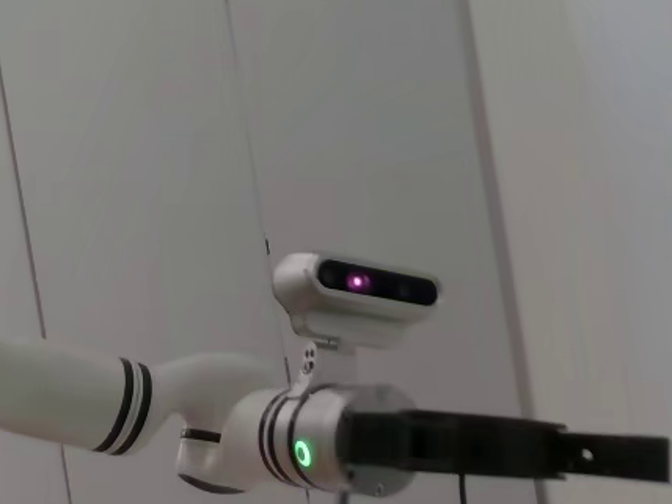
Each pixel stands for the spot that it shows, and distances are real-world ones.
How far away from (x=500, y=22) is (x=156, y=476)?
0.821 m

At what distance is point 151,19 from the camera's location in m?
1.458

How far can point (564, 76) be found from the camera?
1.089m

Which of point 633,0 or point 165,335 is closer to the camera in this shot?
point 633,0

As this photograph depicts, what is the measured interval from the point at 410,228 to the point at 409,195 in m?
0.050

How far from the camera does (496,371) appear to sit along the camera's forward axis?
141.1 cm

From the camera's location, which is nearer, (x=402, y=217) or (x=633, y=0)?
(x=633, y=0)

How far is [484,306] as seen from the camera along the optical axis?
1.415m

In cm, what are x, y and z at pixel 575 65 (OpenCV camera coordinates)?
(26.7, -20.9, 105.5)

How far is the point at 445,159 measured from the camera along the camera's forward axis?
1427 millimetres

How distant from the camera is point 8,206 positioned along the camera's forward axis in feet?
4.767

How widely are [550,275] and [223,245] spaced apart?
49.7 centimetres

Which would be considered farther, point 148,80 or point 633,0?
point 148,80

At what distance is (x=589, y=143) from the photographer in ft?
3.428

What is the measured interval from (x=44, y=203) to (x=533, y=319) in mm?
742

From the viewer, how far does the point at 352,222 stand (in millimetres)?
1429

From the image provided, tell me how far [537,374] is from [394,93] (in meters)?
0.469

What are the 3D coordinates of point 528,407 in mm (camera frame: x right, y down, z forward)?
(280, 227, 1373)

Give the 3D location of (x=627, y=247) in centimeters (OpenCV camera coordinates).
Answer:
(30.5, -0.5, 98.7)

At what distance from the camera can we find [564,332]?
120.1 cm

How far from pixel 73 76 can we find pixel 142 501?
645 millimetres
